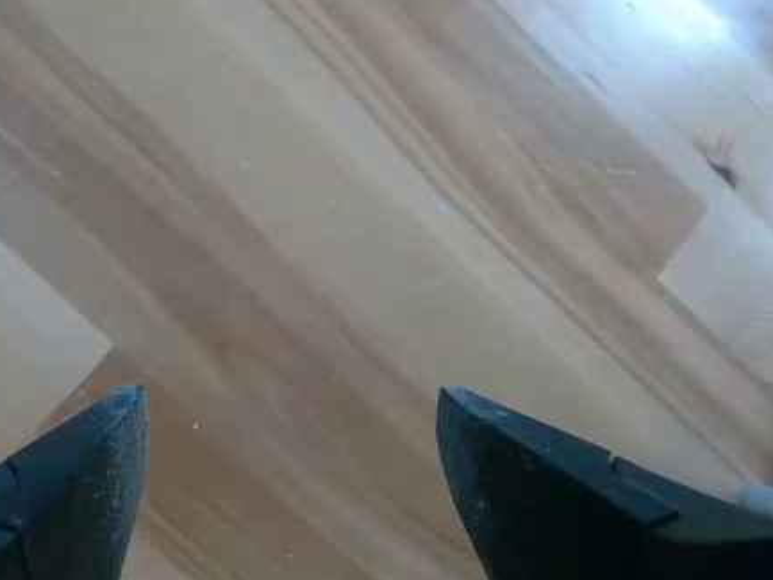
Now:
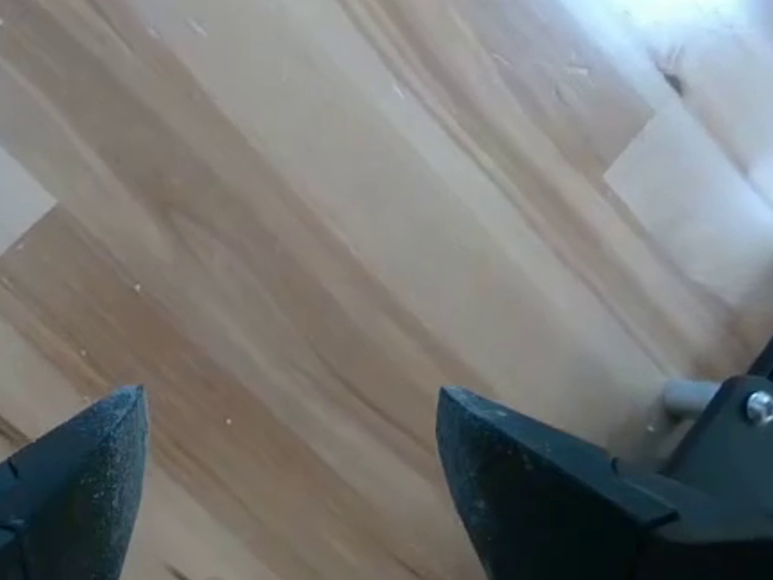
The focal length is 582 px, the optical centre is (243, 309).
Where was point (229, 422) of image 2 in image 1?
[291, 556]
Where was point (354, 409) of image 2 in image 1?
[417, 536]
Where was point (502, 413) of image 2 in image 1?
on the gripper
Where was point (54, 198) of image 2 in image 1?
[111, 343]
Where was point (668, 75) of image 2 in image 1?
[718, 167]
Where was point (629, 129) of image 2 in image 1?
[682, 227]
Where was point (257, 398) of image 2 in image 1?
[319, 531]
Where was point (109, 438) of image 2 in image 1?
on the gripper
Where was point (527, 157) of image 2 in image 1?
[579, 265]
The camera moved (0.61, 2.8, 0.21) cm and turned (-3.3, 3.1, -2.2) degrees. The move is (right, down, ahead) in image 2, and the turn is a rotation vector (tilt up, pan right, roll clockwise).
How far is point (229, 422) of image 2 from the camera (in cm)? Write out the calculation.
Same point in image 1: (291, 556)
Lens distortion: small
Without the rotation = (291, 556) rotated by (3.3, -3.1, 2.2) degrees = (250, 518)
Shift in y = 518 - 422 = 96 px
Pixels from centre = 518 - 309 = 209 px
Depth = (focal length × move down - pixels from centre × move ahead) / shift = (582 × 2.8 - 209 × 0.21) / 96 = (1629.6 - 43.89) / 96 = 1585.71 / 96 = 16.5 cm
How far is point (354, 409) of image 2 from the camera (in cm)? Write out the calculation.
Same point in image 1: (417, 536)
Lens distortion: small
Without the rotation = (417, 536) rotated by (3.3, -3.1, 2.2) degrees = (372, 501)
Shift in y = 501 - 409 = 92 px
Pixels from centre = 501 - 309 = 192 px
Depth = (focal length × move down - pixels from centre × move ahead) / shift = (582 × 2.8 - 192 × 0.21) / 92 = (1629.6 - 40.32) / 92 = 1589.28 / 92 = 17.3 cm
